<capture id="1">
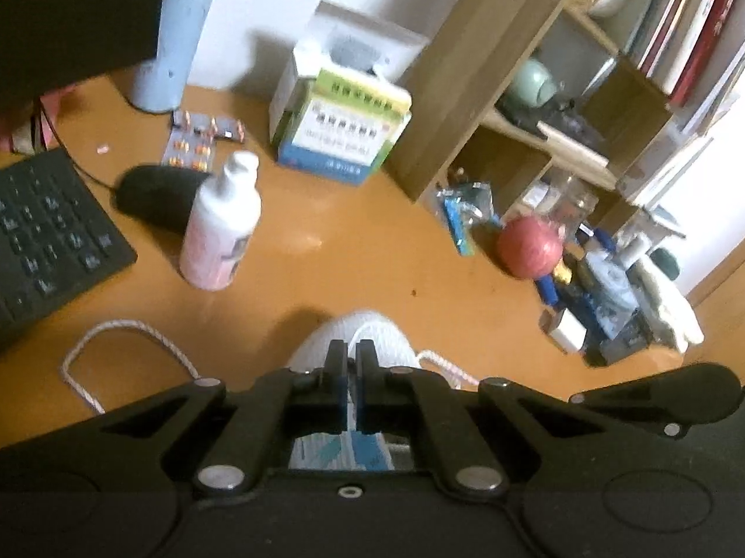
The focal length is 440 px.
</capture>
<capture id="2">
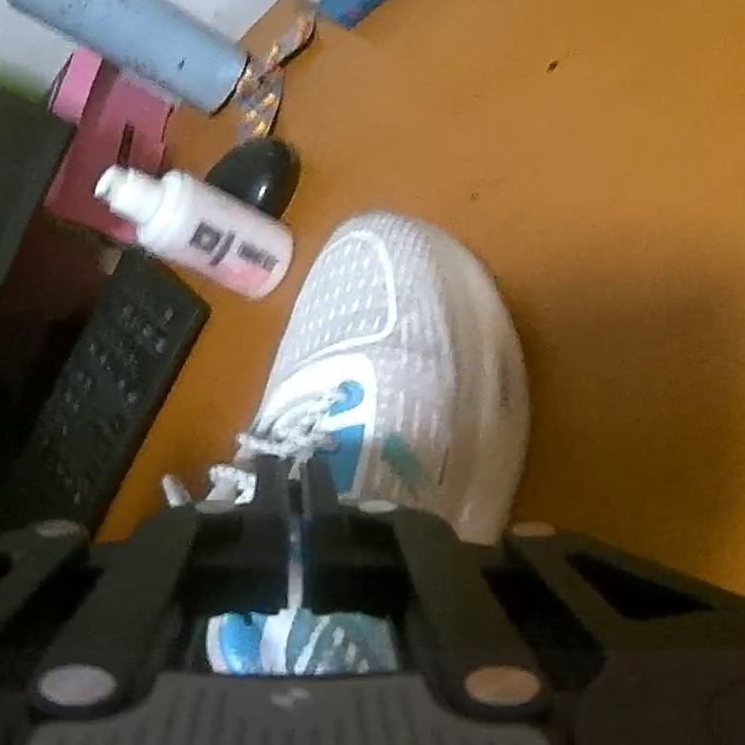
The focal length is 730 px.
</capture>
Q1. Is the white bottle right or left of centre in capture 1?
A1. left

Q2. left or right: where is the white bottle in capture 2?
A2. left

